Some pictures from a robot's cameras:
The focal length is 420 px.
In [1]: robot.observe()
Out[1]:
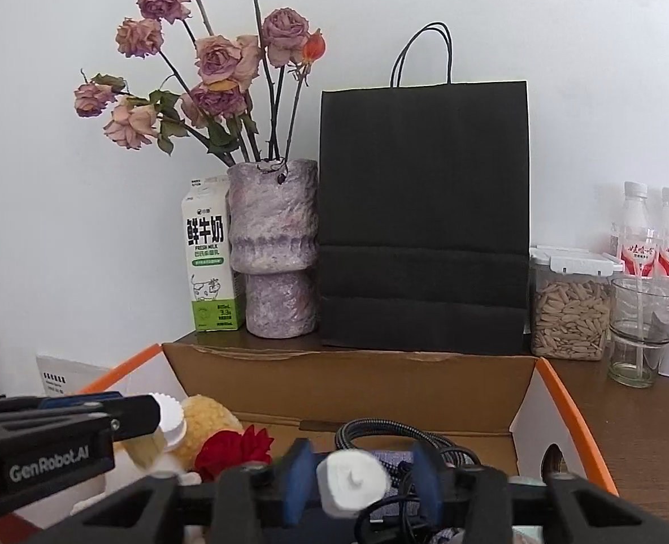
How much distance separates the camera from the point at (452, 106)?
450 millimetres.

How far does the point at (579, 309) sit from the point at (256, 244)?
406 millimetres.

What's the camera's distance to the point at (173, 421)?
236 millimetres.

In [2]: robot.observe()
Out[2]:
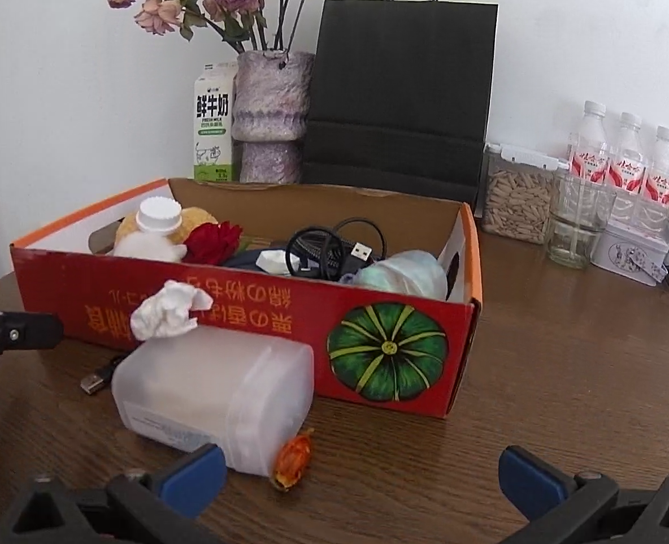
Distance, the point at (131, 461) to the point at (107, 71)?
997 millimetres.

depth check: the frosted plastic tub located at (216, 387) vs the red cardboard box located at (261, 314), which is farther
The red cardboard box.

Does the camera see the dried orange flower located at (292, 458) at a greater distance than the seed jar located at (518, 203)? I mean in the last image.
No.

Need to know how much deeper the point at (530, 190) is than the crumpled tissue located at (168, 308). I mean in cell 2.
334 millimetres.

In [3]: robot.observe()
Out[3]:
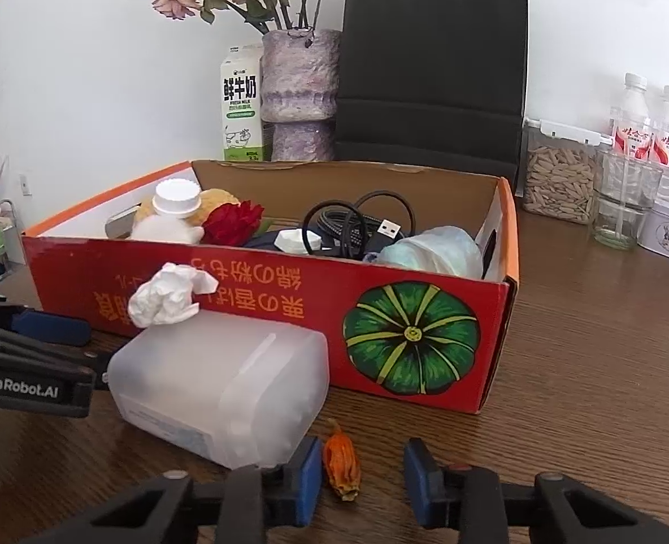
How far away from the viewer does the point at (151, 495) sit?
74 millimetres.

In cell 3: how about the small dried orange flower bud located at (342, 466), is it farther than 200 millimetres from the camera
No.

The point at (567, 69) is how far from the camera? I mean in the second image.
524 millimetres.

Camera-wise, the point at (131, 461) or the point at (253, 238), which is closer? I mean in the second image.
The point at (131, 461).

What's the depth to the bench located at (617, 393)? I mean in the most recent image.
193 millimetres.

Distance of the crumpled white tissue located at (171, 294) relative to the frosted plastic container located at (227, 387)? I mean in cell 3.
51 millimetres.

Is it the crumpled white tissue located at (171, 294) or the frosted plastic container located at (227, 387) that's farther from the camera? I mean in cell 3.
The crumpled white tissue.

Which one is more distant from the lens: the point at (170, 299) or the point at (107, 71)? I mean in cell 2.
The point at (107, 71).

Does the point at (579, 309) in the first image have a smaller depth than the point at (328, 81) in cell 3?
Yes.

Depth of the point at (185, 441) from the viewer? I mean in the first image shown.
241 millimetres.

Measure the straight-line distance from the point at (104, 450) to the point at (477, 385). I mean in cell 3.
179 millimetres.

